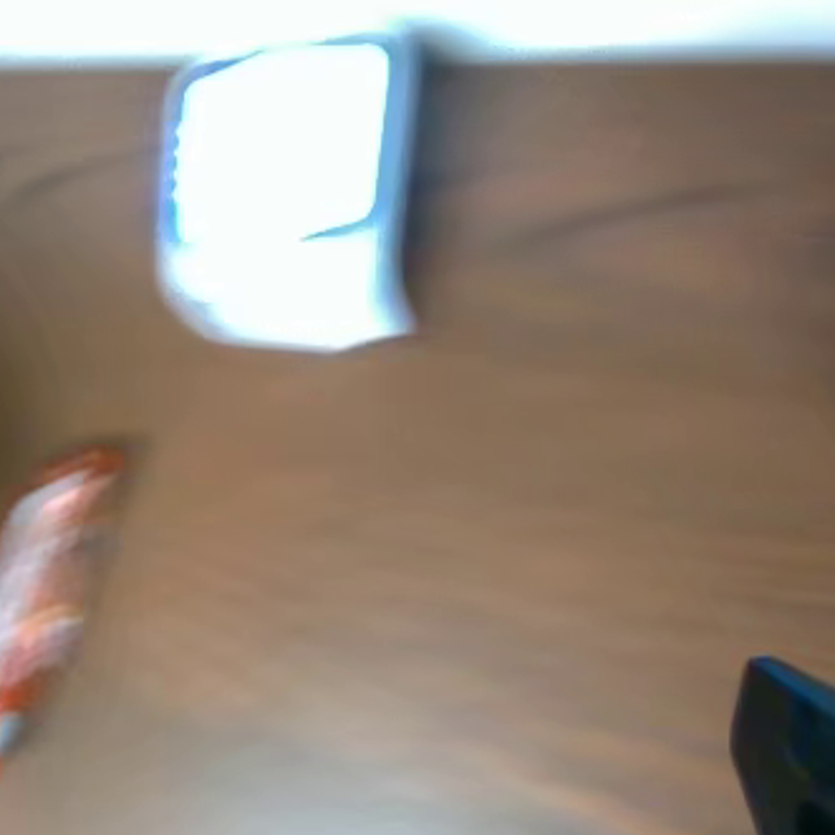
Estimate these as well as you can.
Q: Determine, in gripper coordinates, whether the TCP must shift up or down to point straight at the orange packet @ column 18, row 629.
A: Down.
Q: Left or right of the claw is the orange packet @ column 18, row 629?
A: Left.
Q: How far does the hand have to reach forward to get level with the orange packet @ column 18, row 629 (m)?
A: 0.26 m.
